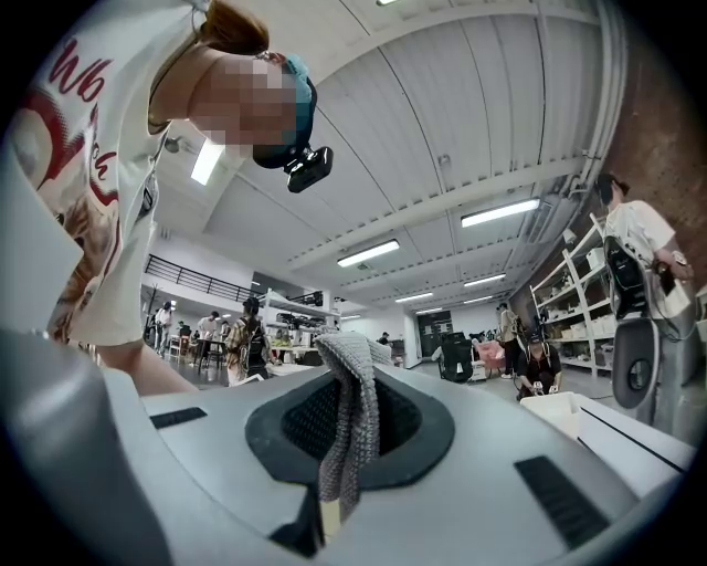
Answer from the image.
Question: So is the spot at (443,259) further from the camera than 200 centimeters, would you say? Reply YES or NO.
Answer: YES

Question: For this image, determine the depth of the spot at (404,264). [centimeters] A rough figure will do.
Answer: 414 centimeters

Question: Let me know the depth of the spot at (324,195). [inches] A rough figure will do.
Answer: 85 inches

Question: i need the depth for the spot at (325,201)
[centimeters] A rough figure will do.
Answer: 227 centimeters

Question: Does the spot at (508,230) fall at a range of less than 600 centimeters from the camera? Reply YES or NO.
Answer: YES

